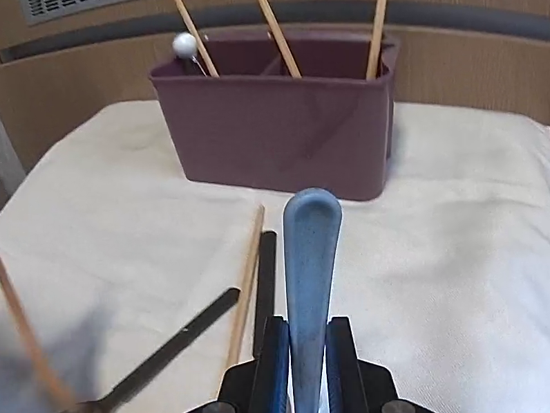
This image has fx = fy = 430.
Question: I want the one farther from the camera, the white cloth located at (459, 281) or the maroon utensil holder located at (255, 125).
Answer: The maroon utensil holder.

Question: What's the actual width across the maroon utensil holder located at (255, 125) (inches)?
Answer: My estimate is 4.9in.

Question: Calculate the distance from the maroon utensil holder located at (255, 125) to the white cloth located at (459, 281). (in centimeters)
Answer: About 18.1cm, straight-line.

